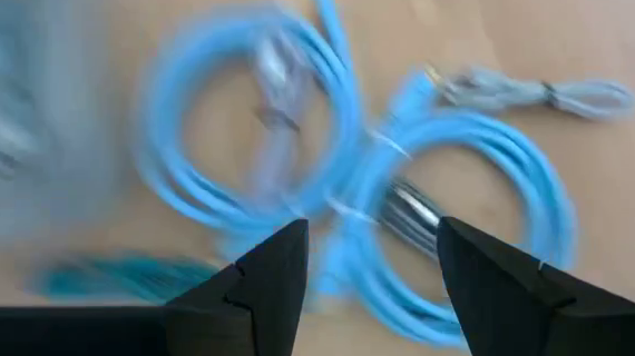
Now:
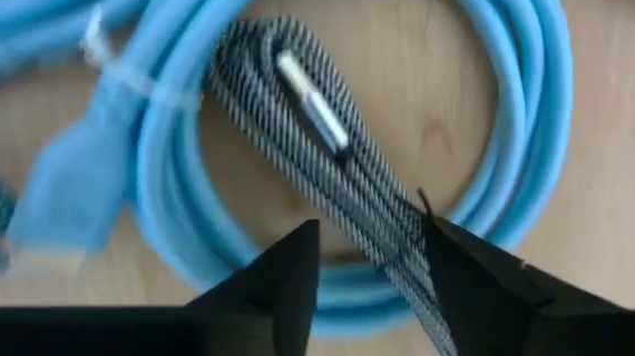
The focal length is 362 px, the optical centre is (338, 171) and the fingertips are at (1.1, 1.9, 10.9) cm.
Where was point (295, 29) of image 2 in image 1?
[401, 178]
